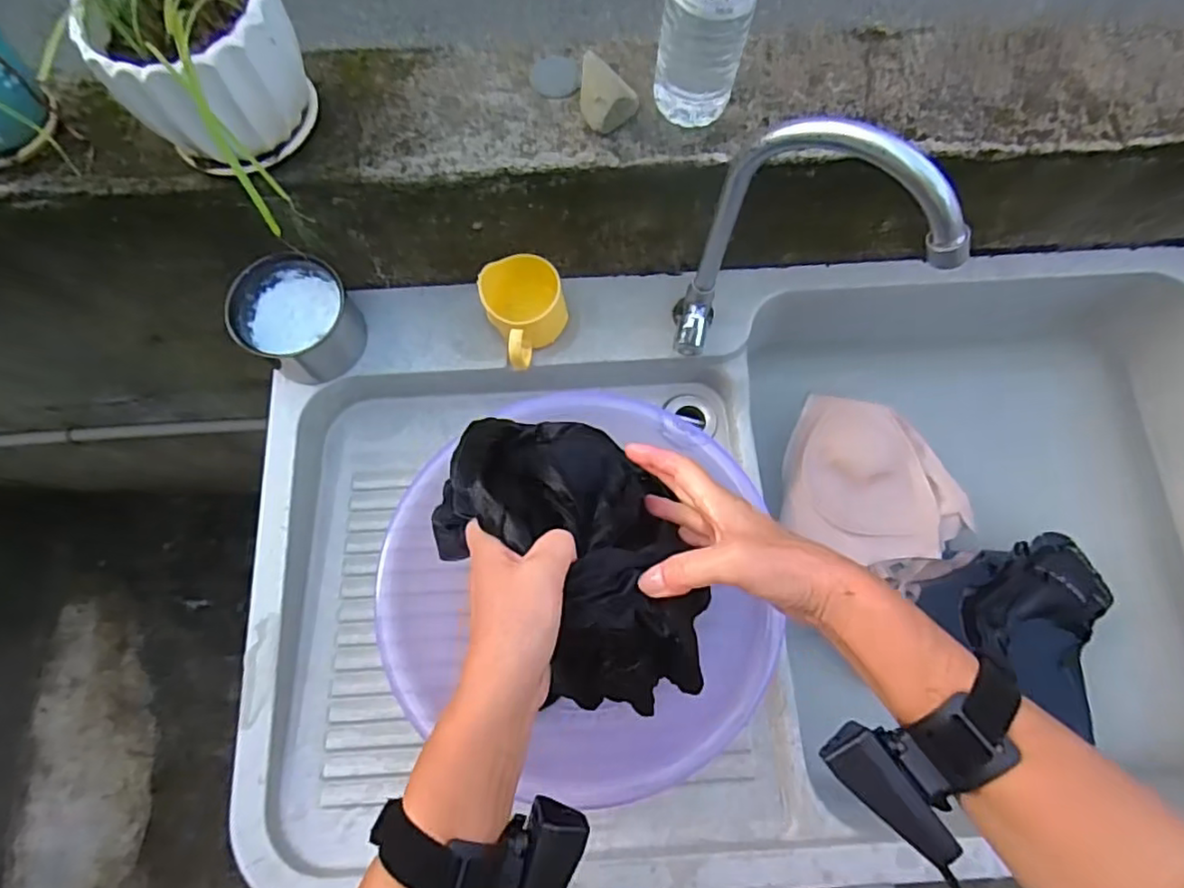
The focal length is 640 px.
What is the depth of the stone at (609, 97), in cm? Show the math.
Edges: (582, 57), (637, 111)
Real size ≈ 6.6 cm
Size in pixels = √((637 − 582)² + (111 − 57)²) = 77 px
Depth = focal length × real size ÷ size in pixels = 640 × 6.6 ÷ 77 = 54.9 cm
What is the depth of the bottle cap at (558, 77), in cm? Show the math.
Edges: (529, 77), (580, 77)
Real size ≈ 4.6 cm
Size in pixels = 580 − 529 = 51 px
Depth = focal length × real size ÷ size in pixels = 640 × 4.6 ÷ 51 = 57.7 cm
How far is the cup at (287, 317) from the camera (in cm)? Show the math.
Edges: (236, 277), (359, 358)
Real size ≈ 14.6 cm
Size in pixels = √((359 − 236)² + (358 − 277)²) = 147 px
Depth = focal length × real size ÷ size in pixels = 640 × 14.6 ÷ 147 = 63.6 cm
